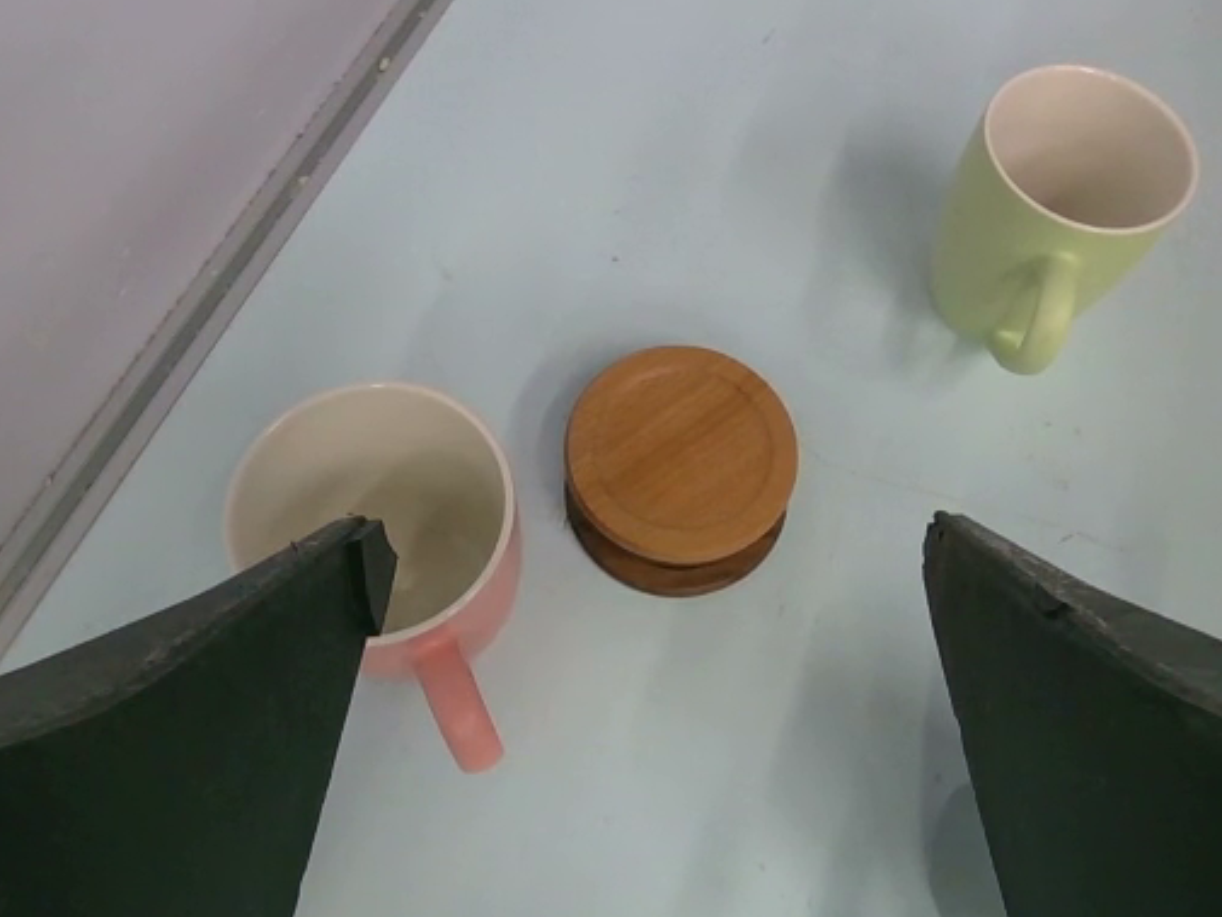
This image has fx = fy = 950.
Q1. How wide does the yellow-green mug at (1078, 170) measure, in m? Just the number.
A1. 0.08

Q2. Hey, how wide's the brown coaster at (681, 439), in m? Just the number.
A2. 0.09

Q3. Which is closer to the camera if you compare the brown coaster at (681, 439) and the pink mug at (395, 456)?
A3. pink mug

